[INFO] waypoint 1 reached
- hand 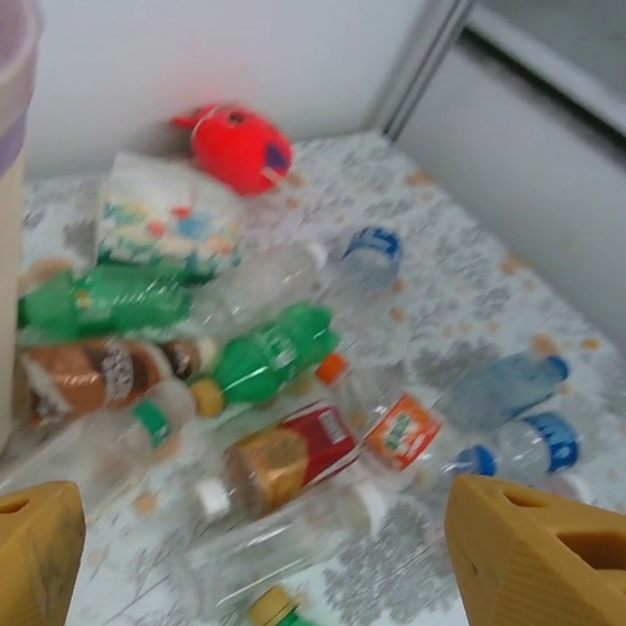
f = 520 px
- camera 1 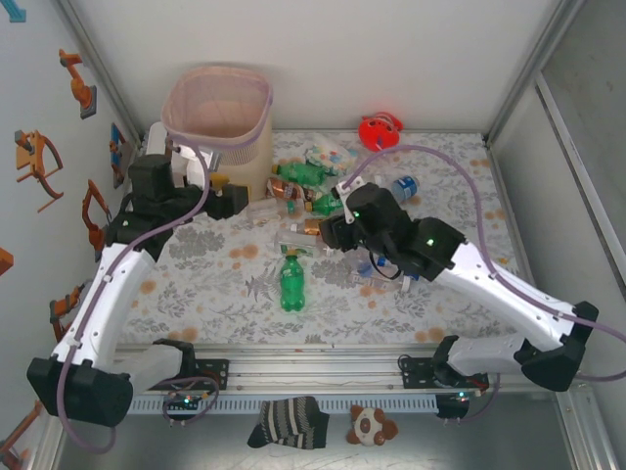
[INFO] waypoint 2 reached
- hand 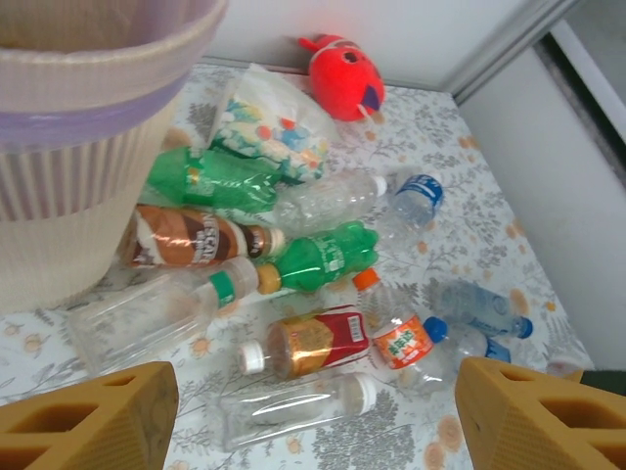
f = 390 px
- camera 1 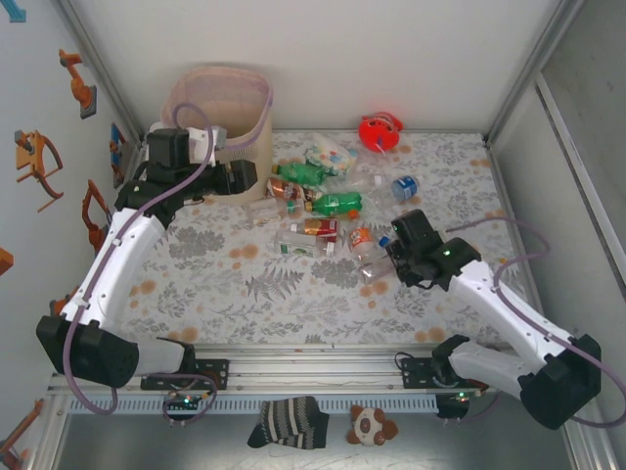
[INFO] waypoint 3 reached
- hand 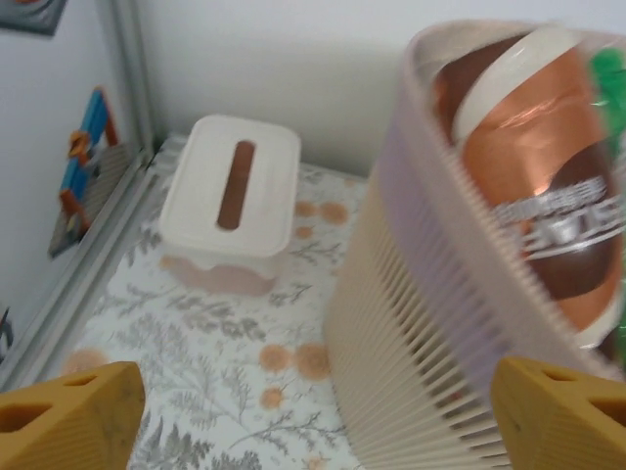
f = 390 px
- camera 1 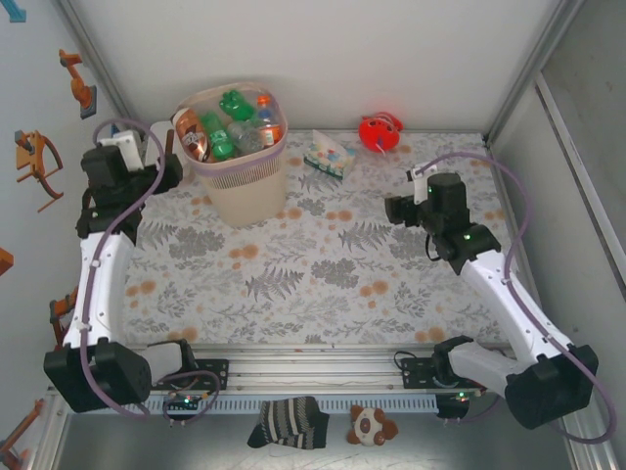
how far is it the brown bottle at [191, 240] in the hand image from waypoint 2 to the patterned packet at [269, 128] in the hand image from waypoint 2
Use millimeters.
174

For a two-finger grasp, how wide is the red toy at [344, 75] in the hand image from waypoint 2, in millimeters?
97

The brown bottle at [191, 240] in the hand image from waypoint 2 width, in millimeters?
52

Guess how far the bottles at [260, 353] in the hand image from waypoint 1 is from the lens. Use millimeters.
431

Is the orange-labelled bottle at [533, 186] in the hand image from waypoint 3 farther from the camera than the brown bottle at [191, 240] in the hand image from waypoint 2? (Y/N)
N

